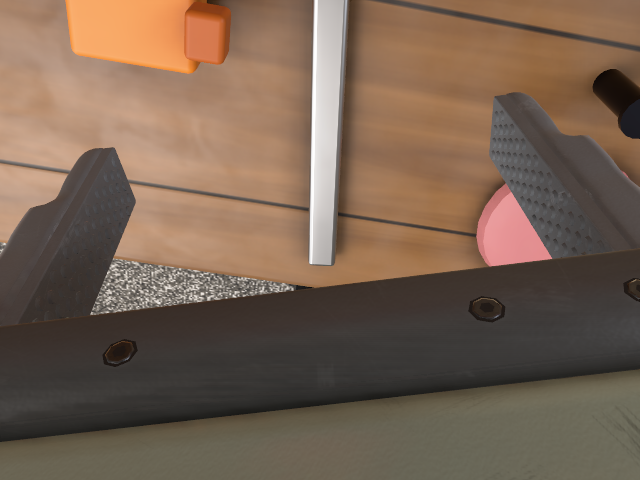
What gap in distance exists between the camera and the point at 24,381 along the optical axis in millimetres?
72

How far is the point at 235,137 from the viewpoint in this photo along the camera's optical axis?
0.310m

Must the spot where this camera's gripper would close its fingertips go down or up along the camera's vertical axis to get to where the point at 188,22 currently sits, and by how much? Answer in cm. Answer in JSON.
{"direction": "up", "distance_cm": 6.6}

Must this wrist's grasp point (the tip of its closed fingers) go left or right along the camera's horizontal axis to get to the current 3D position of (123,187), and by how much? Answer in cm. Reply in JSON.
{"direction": "left", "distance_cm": 5.5}

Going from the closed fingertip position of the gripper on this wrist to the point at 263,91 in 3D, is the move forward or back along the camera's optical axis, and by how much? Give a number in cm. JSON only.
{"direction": "forward", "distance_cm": 13.1}

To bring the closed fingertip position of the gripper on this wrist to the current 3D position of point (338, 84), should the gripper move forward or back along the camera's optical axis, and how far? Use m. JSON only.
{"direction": "forward", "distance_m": 0.115}

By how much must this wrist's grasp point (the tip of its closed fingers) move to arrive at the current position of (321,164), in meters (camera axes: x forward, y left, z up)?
(0.144, -0.005, 0.016)

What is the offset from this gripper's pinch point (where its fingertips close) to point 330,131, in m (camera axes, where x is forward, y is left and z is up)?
(0.132, -0.010, 0.033)

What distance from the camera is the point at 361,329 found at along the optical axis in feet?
0.235

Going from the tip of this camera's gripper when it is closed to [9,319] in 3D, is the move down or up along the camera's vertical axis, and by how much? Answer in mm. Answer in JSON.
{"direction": "down", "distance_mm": 42}

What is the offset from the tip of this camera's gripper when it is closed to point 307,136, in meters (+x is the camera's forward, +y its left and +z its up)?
(0.147, 0.003, 0.033)

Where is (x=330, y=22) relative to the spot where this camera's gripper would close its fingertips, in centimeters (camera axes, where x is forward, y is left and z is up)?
(9.7, -0.9, 7.8)

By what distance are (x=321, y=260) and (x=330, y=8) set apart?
6.14 inches

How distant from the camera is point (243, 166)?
322 mm

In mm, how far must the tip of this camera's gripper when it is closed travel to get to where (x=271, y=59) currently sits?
140

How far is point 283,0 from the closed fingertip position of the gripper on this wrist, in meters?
0.138

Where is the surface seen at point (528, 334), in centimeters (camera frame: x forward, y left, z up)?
(6.8, -2.6, -1.2)

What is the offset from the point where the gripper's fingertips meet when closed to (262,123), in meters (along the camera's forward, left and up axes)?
(0.143, 0.029, 0.039)
